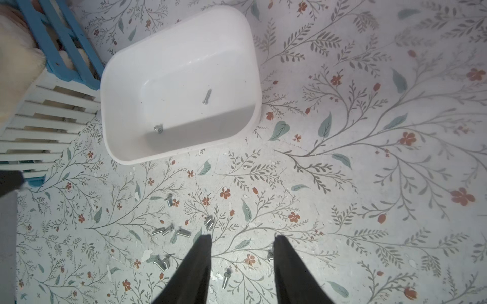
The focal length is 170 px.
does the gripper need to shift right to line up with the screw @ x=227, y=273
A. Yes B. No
B. No
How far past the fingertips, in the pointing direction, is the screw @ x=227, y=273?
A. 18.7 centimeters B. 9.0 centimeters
B. 9.0 centimeters
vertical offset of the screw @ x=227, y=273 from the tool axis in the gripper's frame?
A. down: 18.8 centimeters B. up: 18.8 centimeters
A. down: 18.8 centimeters
